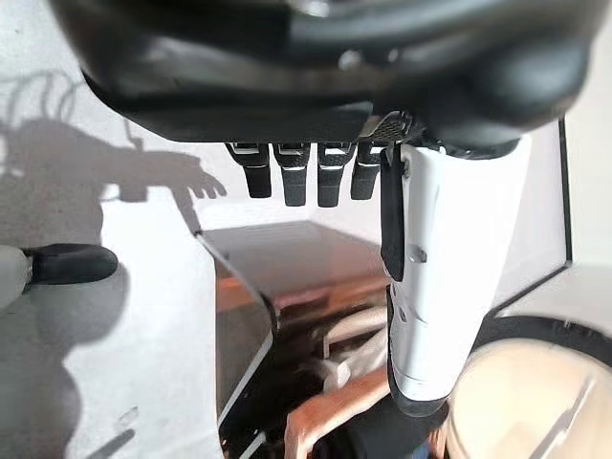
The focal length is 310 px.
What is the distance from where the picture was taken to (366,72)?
0.174ft

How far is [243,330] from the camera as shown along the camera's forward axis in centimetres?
55.4

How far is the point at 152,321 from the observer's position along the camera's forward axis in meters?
0.485

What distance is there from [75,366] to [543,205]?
1371 millimetres

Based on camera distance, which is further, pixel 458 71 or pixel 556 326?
pixel 556 326

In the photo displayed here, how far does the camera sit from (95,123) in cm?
46.0

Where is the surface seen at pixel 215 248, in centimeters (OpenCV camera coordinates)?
(-14.3, 3.4, 44.8)

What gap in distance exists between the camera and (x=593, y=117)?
1.087m

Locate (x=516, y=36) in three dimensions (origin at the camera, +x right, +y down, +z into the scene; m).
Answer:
(0.030, -0.028, 0.046)

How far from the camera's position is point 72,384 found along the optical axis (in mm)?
443

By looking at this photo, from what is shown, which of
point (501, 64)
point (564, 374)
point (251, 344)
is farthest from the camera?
point (251, 344)

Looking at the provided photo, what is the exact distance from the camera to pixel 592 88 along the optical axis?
3.520 ft

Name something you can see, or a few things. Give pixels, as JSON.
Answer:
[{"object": "stool", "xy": [287, 264]}]

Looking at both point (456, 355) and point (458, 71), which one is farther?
point (456, 355)

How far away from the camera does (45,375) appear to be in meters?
0.430

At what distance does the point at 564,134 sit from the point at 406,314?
4.842 ft

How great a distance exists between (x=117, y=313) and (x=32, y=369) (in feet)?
0.402
